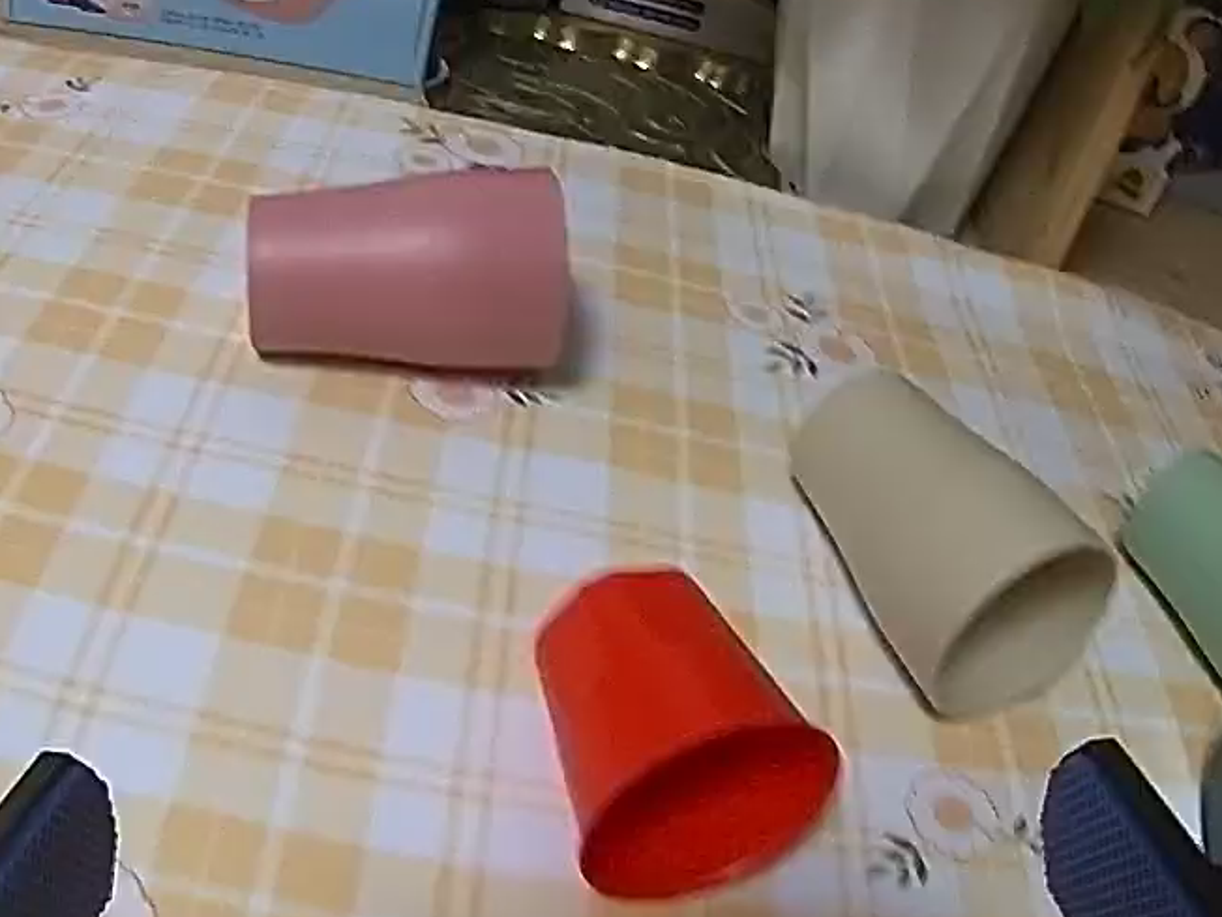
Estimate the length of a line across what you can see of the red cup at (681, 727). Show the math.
True size ≈ 5.7 cm
Opposite edges: (555, 755), (793, 703)
Size in the image = √((793 - 555)² + (755 - 703)²) = 244 px
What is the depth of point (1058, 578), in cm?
34.4
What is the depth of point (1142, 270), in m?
0.722
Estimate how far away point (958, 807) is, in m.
0.314
